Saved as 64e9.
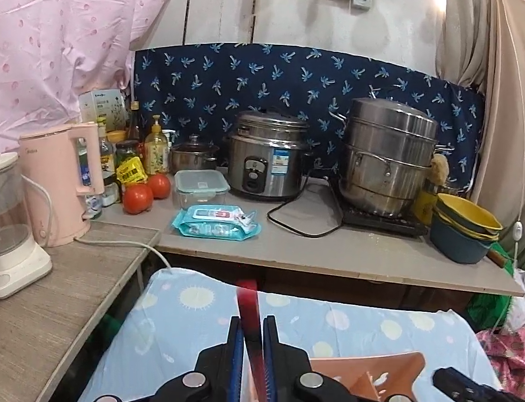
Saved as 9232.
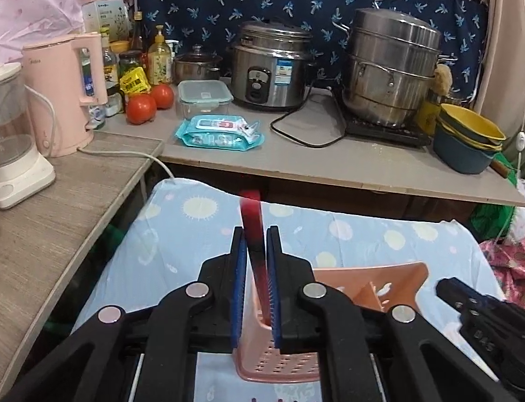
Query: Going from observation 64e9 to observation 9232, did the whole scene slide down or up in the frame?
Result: Up.
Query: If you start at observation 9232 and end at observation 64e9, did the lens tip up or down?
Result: Up.
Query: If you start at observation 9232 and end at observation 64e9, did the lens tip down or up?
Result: Up.
